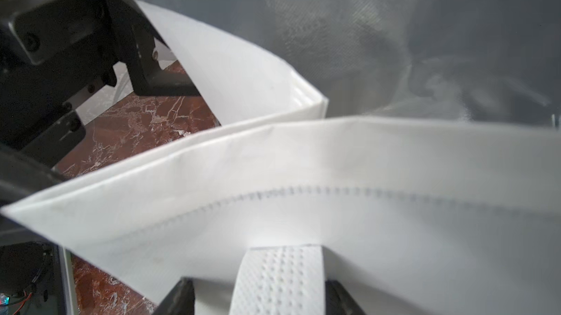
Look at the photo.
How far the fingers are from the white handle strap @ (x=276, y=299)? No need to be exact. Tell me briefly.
Close to 3 cm.
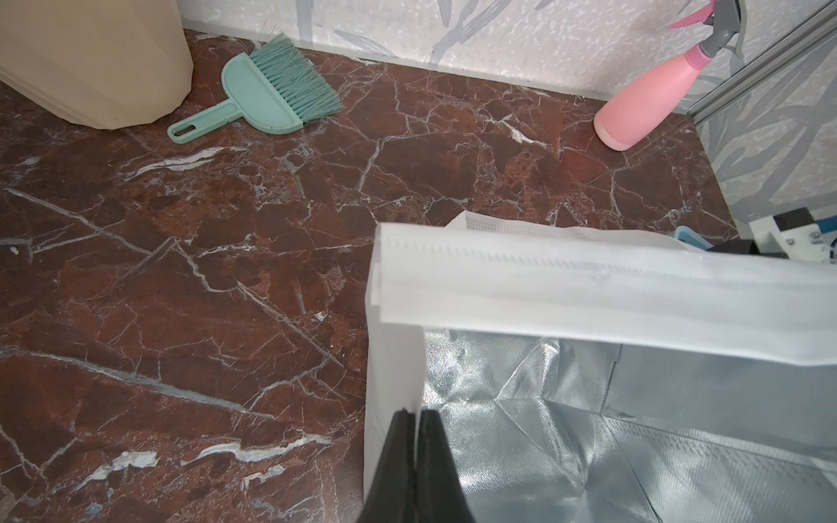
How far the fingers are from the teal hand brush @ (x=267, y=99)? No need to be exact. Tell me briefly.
Close to 41 cm.
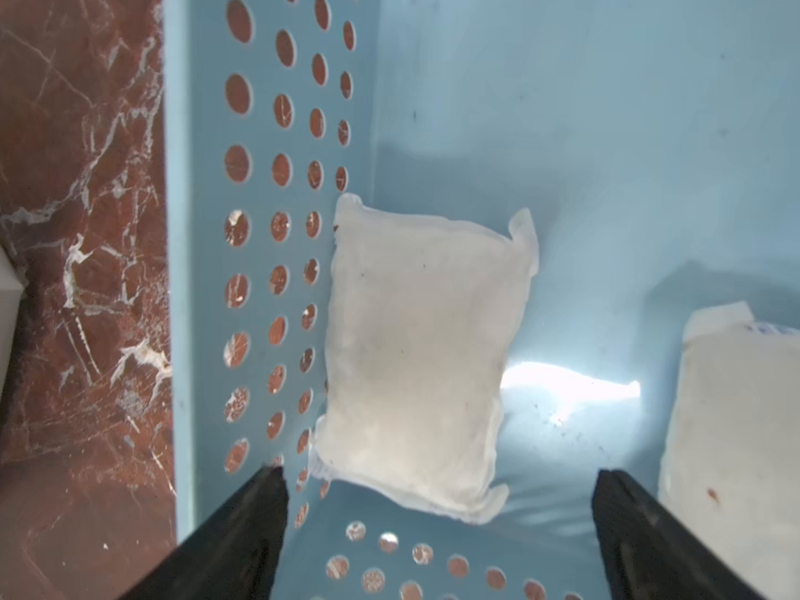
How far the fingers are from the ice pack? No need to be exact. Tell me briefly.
Close to 4 cm.
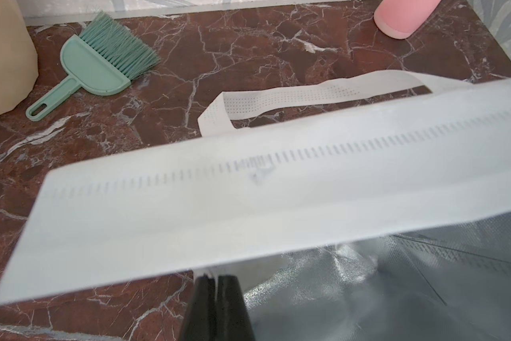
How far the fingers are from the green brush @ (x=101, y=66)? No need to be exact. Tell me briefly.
Close to 39 cm.
